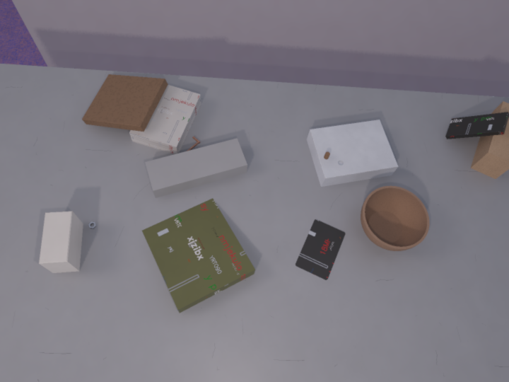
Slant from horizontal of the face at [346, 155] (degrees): 0 deg
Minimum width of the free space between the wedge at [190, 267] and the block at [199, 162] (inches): 1.1 in
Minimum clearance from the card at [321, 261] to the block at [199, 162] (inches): 5.4 in
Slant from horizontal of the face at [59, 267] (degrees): 90 deg
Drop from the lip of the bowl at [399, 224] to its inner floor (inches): 1.8 in
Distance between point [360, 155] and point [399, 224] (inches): 5.1 in
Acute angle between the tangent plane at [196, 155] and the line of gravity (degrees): 90 deg
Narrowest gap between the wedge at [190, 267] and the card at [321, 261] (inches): 2.6 in
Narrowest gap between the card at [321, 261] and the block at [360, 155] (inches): 2.4 in
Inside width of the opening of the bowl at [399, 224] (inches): 3.8 in
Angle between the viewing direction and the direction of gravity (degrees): 25 deg
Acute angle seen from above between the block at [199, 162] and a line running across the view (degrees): 19 deg
